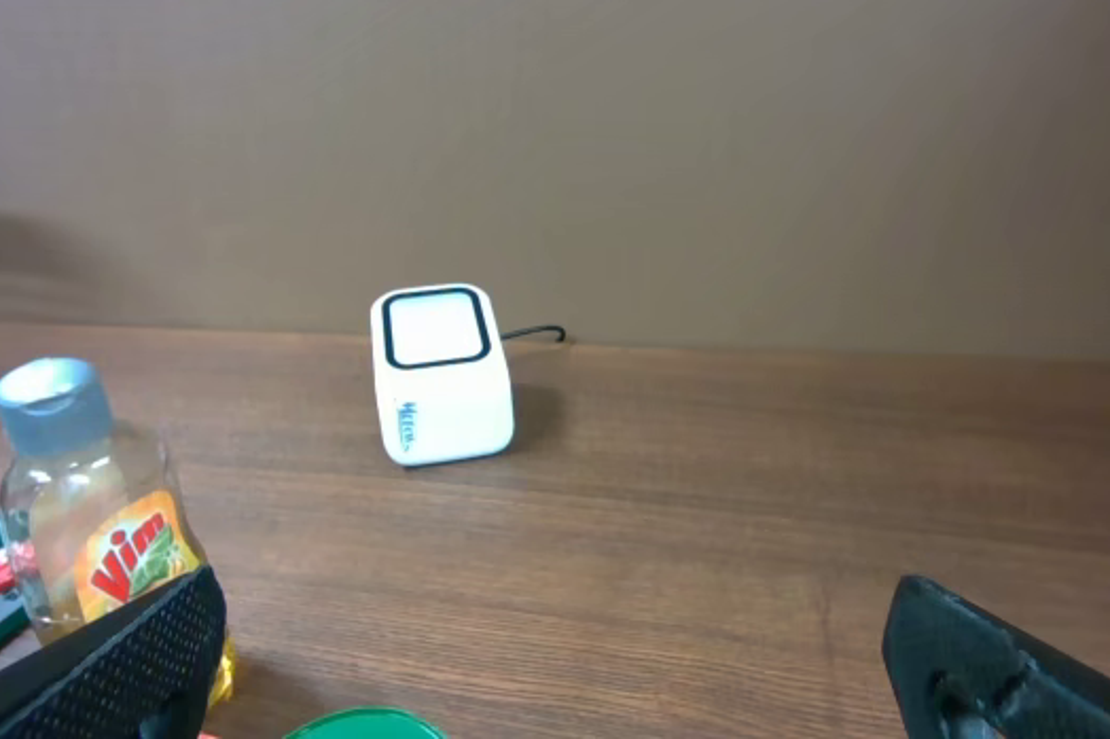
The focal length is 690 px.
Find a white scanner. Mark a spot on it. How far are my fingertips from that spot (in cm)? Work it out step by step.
Where the fingertips would meet: pixel (552, 608), depth ≈ 9.5 cm
White scanner: pixel (441, 371), depth ≈ 46.8 cm
Ahead = object depth - fingertip depth = 46.8 - 9.5 = 37.3 cm
Right of the fingertips ≈ -7.6 cm
Down from the fingertips ≈ -2.4 cm
Straight-line distance = sqrt(ahead^2 + right^2 + down^2) = sqrt(37.3^2 + (-7.6)^2 + (-2.4)^2) = 38.1 cm
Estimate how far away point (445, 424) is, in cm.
46.8
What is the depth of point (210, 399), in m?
0.58
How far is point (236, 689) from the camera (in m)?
0.31
